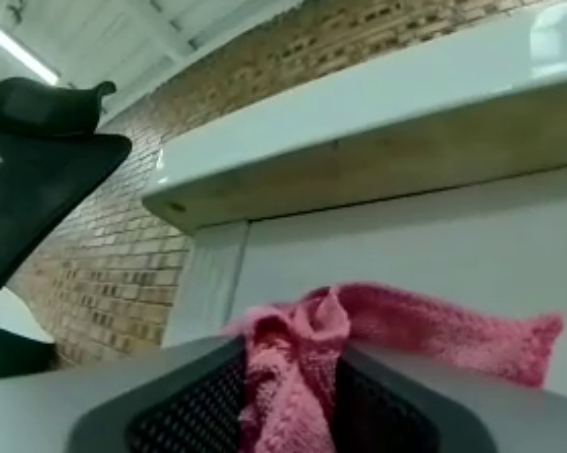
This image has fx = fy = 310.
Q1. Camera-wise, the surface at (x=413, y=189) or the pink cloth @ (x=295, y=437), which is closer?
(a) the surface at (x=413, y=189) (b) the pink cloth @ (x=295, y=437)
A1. b

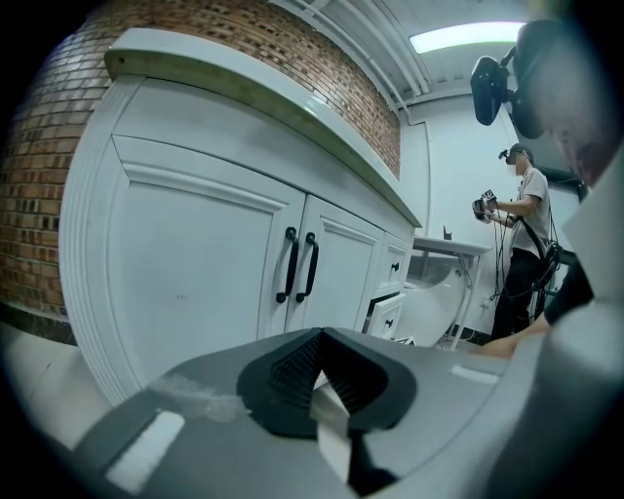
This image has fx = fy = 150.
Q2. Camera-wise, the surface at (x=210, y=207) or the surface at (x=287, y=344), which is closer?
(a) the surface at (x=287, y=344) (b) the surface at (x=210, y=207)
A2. a

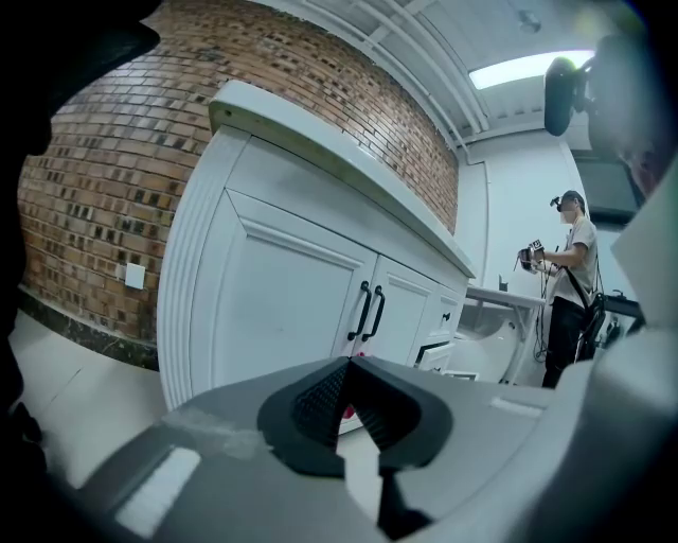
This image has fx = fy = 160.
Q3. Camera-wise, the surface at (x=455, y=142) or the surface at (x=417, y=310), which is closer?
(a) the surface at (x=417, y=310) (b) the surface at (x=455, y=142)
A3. a

